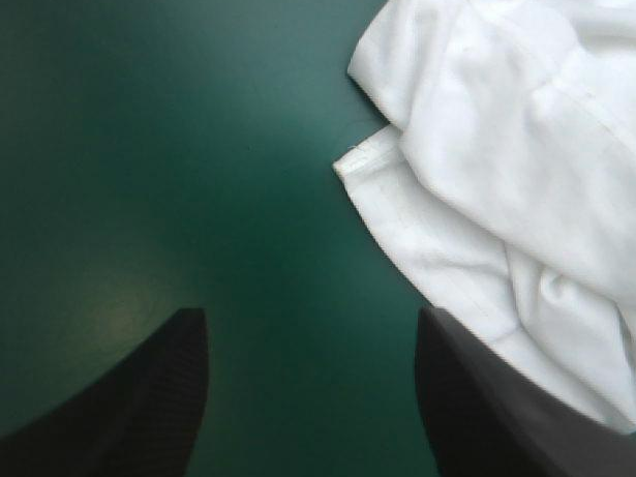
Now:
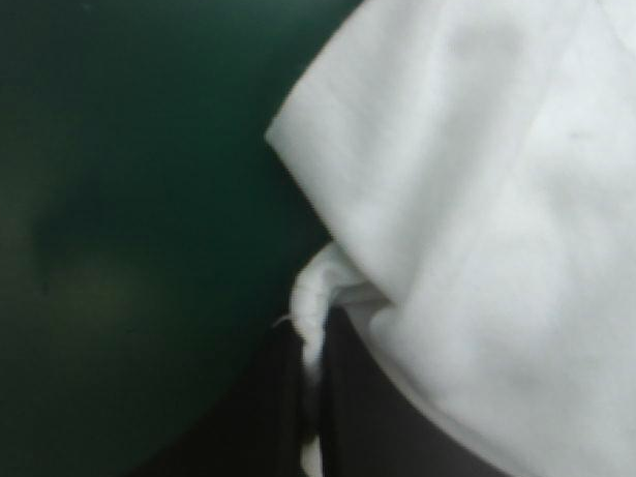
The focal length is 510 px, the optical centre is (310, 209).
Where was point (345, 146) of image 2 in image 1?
[382, 65]
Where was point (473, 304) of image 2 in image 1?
[440, 130]
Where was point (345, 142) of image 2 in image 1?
[381, 63]
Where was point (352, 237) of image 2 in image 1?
[386, 102]
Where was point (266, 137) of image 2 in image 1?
[349, 70]
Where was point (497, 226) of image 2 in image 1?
[448, 95]
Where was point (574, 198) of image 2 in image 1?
[481, 82]
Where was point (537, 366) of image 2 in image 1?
[474, 160]
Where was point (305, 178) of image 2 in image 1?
[366, 81]
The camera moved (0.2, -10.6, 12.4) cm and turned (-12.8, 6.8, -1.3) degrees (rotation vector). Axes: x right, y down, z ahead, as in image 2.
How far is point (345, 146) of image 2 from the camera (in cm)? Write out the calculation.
Match in image 1: (382, 65)
Lens distortion: small
Corrected for the turn = (382, 65) rotated by (12.8, -6.8, 1.3) degrees = (330, -65)
Disparity in y = -65 − 146 = -211 px
Pixels from centre = -65 − 209 = -274 px
Depth = (focal length × move down − pixels from centre × move ahead) ÷ disparity = (510 × (-10.6) − (-274) × 12.4) ÷ (-211) = (-5406 − (-3397.6)) ÷ (-211) = -2008.4 ÷ (-211) = 9.5 cm
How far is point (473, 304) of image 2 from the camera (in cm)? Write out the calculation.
Match in image 1: (440, 130)
Lens distortion: small
Corrected for the turn = (440, 130) rotated by (12.8, -6.8, 1.3) degrees = (386, 13)
Disparity in y = 13 − 304 = -291 px
Pixels from centre = 13 − 209 = -196 px
Depth = (focal length × move down − pixels from centre × move ahead) ÷ disparity = (510 × (-10.6) − (-196) × 12.4) ÷ (-291) = (-5406 − (-2430.4)) ÷ (-291) = -2975.6 ÷ (-291) = 10.2 cm
